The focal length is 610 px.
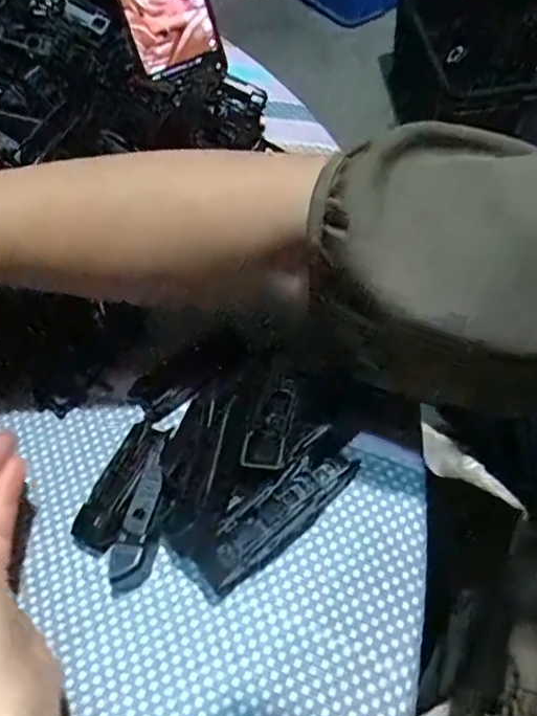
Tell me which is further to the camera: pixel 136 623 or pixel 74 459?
pixel 74 459

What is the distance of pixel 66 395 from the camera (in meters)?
0.341

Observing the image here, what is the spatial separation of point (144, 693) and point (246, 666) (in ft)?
0.143

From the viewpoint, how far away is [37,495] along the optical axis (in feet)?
1.039

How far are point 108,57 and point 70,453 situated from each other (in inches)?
11.44

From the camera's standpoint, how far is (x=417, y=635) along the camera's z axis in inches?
10.61

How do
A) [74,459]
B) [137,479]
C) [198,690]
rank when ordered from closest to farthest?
1. [198,690]
2. [137,479]
3. [74,459]

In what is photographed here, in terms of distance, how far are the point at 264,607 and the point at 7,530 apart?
0.117 metres

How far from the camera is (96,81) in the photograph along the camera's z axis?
0.419 m

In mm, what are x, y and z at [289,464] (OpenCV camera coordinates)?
(10, 48, 284)

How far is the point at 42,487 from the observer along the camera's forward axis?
12.53 inches

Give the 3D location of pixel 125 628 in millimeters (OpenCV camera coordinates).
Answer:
(-63, 119, 278)

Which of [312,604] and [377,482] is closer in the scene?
[312,604]

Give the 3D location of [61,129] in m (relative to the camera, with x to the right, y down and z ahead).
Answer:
(-0.140, -0.154, 0.400)

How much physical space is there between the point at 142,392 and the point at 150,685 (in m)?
0.139

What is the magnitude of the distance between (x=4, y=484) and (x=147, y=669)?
0.330 ft

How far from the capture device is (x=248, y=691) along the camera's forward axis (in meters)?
0.261

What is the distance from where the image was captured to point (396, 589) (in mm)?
279

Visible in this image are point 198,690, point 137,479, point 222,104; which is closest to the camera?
point 198,690

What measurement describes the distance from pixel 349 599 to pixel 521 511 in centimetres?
26.0

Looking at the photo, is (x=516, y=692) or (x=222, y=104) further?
(x=222, y=104)

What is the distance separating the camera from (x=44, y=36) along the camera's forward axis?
1.373 feet

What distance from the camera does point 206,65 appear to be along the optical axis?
500 millimetres
